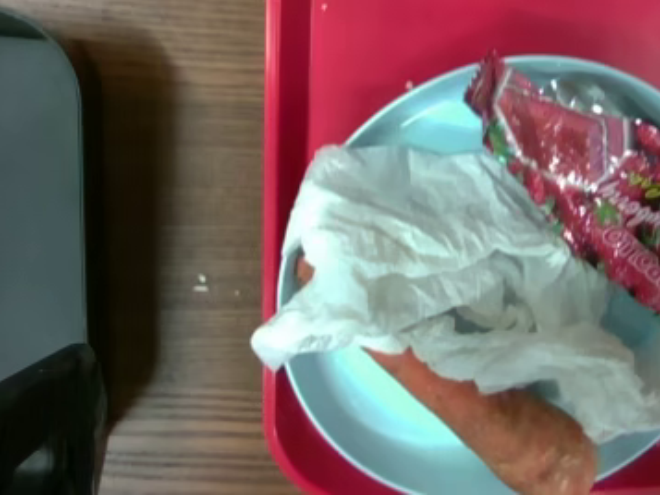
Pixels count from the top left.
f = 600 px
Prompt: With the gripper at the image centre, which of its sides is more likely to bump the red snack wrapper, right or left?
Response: Right

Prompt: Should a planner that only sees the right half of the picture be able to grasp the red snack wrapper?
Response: Yes

